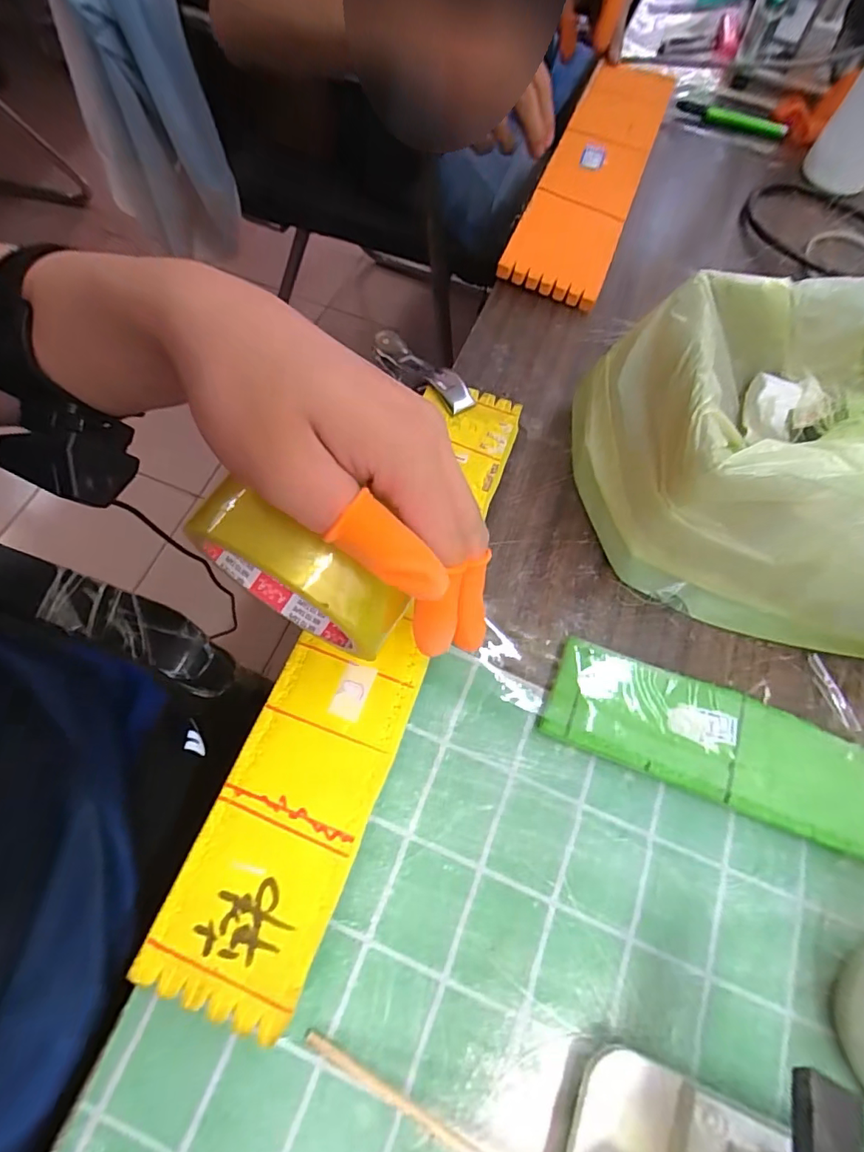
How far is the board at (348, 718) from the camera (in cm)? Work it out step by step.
Opposite edges: (506, 398), (203, 1009)
Real span across the line of sight ≈ 37.6 cm
Span in pixels = sqrt((506 - 203)^2 + (1009 - 398)^2) = 682 px
Focal length ≈ 510 px
Distance = focal length * real span / span in pixels = 510 * 37.6 / 682 = 28.1 cm
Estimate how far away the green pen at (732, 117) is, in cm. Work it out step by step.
Opposite edges: (677, 108), (787, 132)
Real span across the line of sight ≈ 11.4 cm
Span in pixels = sqrt((787 - 677)^2 + (132 - 108)^2) = 113 px
Distance = focal length * real span / span in pixels = 510 * 11.4 / 113 = 51.5 cm
